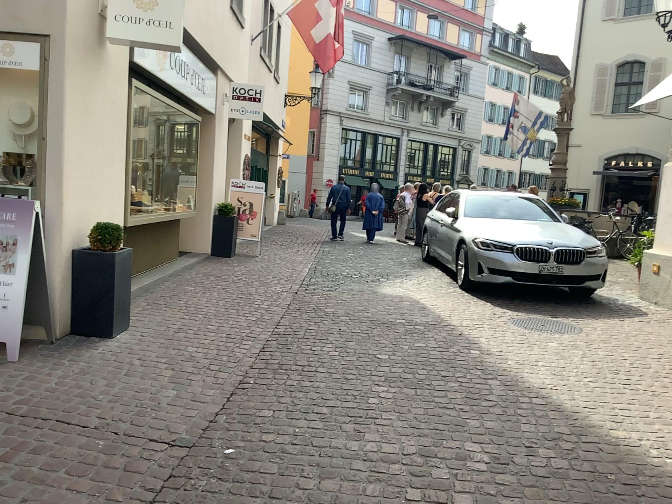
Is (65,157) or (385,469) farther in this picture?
(65,157)

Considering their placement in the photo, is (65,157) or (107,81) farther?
(107,81)

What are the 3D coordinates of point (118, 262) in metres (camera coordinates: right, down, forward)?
(-1.67, 0.08, 4.39)

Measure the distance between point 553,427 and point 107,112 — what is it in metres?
4.10

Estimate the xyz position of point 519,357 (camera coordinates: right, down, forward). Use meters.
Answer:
(1.54, 0.85, 4.53)

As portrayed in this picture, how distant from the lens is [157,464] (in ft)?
8.73

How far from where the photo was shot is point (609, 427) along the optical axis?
10.5 ft

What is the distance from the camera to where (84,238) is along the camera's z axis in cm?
451

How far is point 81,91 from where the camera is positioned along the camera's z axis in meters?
4.29

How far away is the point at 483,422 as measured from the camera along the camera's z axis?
10.6ft

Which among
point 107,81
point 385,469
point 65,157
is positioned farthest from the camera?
point 107,81

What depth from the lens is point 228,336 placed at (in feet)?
15.8

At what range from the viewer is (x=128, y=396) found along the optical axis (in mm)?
3395

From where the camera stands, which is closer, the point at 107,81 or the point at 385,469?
the point at 385,469

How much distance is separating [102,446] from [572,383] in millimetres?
3069

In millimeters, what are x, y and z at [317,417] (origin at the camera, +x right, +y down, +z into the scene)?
(-76, 964, 3260)

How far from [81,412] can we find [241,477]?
44.3 inches

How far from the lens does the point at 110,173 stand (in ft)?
15.9

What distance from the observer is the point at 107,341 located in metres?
4.35

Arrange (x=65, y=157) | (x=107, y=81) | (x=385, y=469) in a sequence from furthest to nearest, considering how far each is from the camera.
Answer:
(x=107, y=81), (x=65, y=157), (x=385, y=469)

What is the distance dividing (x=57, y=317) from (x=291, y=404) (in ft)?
6.84

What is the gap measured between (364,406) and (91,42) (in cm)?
341

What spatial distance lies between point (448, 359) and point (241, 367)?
1.63 m
